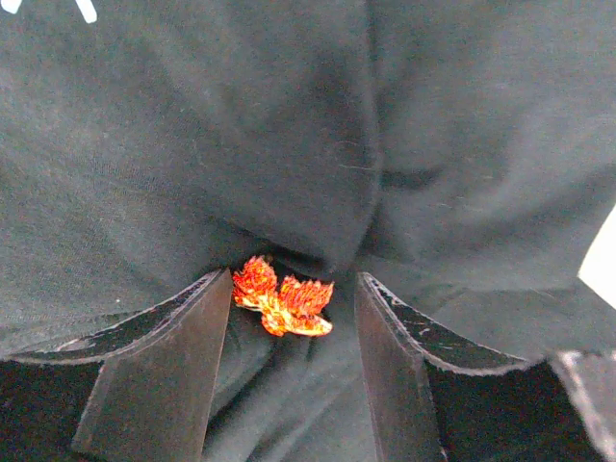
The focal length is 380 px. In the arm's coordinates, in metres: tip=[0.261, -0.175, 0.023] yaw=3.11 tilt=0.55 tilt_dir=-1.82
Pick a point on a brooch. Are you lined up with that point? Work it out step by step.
Brooch: at (284, 300)
Going straight down, the gripper lands at: (291, 277)
Gap right in the picture: about -0.004 m
Gap up in the picture: about -0.009 m
Picture right, in the arm's axes = (cos(yaw), sin(yaw)) = (cos(3.11), sin(3.11)) = (-1.000, 0.032)
Picture up, in the arm's axes = (-sin(yaw), cos(yaw)) = (-0.032, -1.000)
Move = gap right * picture right + gap up * picture up = -0.004 * (-1.000, 0.032) + (-0.009) * (-0.032, -1.000) = (0.004, 0.009) m
New position = tip + move = (0.261, -0.175) + (0.004, 0.009) = (0.265, -0.166) m
Distance to move = sqrt(0.004^2 + 0.009^2) = 0.010 m
Lined up (within 0.02 m)? 0.010 < 0.02, so yes
